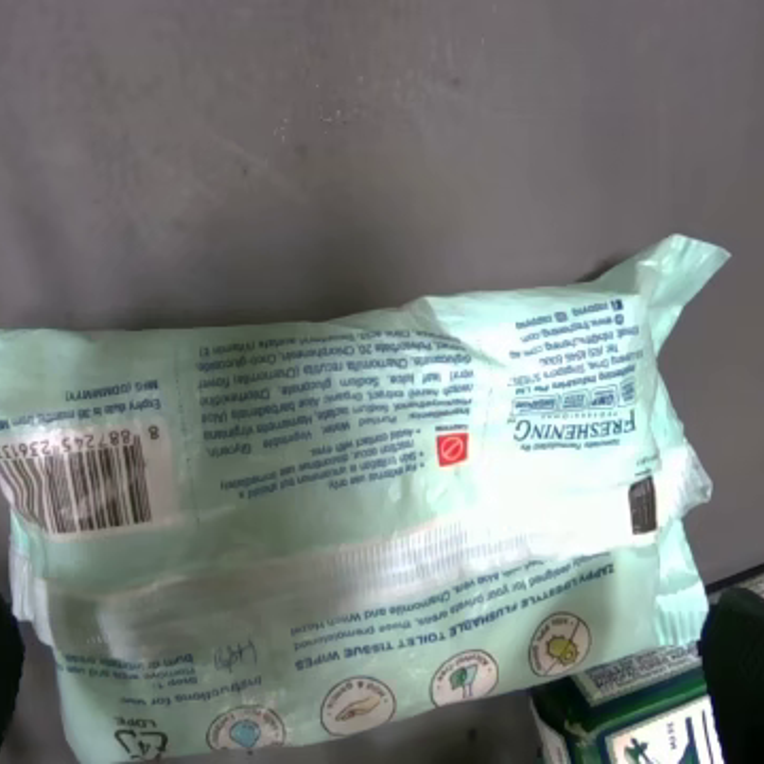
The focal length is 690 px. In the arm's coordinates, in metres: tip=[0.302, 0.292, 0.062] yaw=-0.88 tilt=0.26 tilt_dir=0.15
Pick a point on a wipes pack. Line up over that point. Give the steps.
Wipes pack: at (346, 529)
Where the gripper would land: (348, 588)
Gap right in the image ≈ 0.000 m
Gap up in the image ≈ 0.009 m
Image right, in the arm's axes = (cos(yaw), sin(yaw)) = (cos(-0.88), sin(-0.88)) = (0.637, -0.771)
Image up, in the arm's axes = (-sin(yaw), cos(yaw)) = (0.771, 0.637)
Move = gap right × image right + gap up × image up = 0.000 × (0.637, -0.771) + 0.009 × (0.771, 0.637) = (0.007, 0.006) m
Target = tip + move = (0.302, 0.292) + (0.007, 0.006) = (0.309, 0.298) m
Distance to move = √(0.007² + 0.006²) = 0.009 m
Already lined up (within 0.02 m)? 0.009 < 0.02, so yes
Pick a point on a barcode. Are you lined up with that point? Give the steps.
Barcode: at (77, 489)
Where the gripper would land: (348, 588)
Gap right in the image ≈ -0.038 m
Gap up in the image ≈ 0.018 m
Image right, in the arm's axes = (cos(yaw), sin(yaw)) = (cos(-0.88), sin(-0.88)) = (0.637, -0.771)
Image up, in the arm's axes = (-sin(yaw), cos(yaw)) = (0.771, 0.637)
Move = gap right × image right + gap up × image up = -0.038 × (0.637, -0.771) + 0.018 × (0.771, 0.637) = (-0.010, 0.041) m
Target = tip + move = (0.302, 0.292) + (-0.010, 0.041) = (0.292, 0.333) m
Distance to move = √((-0.010)² + 0.041²) = 0.042 m
Lined up (within 0.02 m)? 0.042 ≥ 0.02, so no
